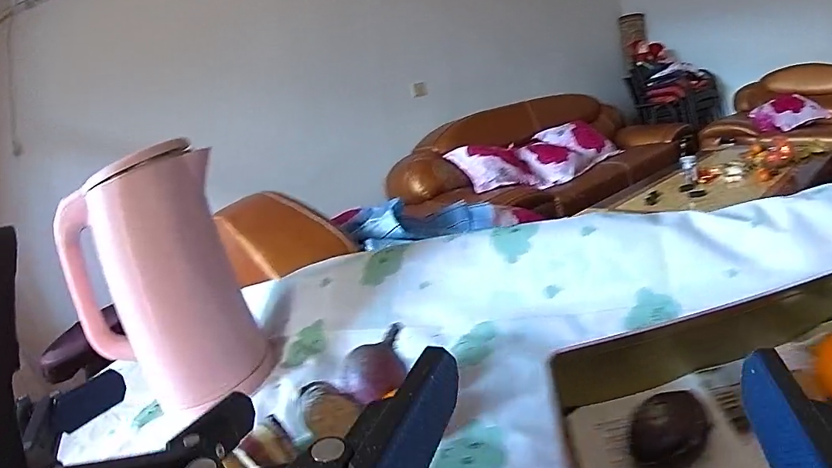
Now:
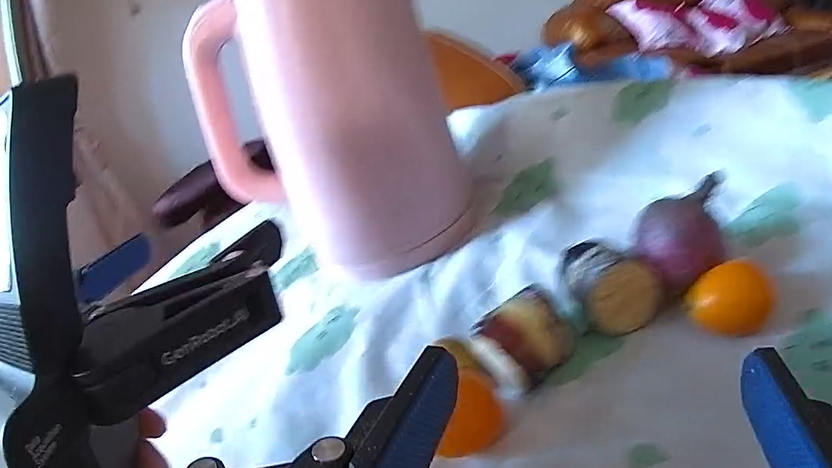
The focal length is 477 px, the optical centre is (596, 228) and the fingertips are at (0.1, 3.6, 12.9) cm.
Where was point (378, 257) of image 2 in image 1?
[199, 402]
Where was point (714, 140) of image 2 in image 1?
[434, 291]
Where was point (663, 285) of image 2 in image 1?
[359, 410]
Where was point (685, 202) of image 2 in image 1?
[375, 347]
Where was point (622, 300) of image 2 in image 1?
[332, 421]
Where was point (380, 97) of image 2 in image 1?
[188, 281]
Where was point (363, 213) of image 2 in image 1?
[185, 369]
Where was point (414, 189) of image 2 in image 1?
[218, 350]
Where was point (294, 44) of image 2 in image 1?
[126, 241]
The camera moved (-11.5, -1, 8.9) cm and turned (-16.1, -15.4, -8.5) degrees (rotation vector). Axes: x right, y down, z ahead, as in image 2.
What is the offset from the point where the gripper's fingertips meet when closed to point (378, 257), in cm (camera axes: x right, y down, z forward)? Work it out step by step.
Match in image 1: (199, 402)
Lens distortion: too large to triangulate
Depth by eye ≈ 29.6 cm
Right of the camera ≈ -14.7 cm
Down from the camera ≈ 1.9 cm
From the fingertips = (right, down, depth) − fingertips = (-14.7, 1.9, 29.6) − (0.1, 3.6, 12.9) = (-14.8, -1.7, 16.7) cm
Is that point where the fingertips would close? no
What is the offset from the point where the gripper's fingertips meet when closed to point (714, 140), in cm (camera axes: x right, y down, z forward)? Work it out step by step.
Match in image 1: (434, 291)
Lens distortion: too large to triangulate
Depth by eye ≈ 33.0 cm
Right of the camera ≈ 8.5 cm
Down from the camera ≈ -6.3 cm
From the fingertips = (right, down, depth) − fingertips = (8.5, -6.3, 33.0) − (0.1, 3.6, 12.9) = (8.4, -9.9, 20.1) cm
Is that point where the fingertips would close? no
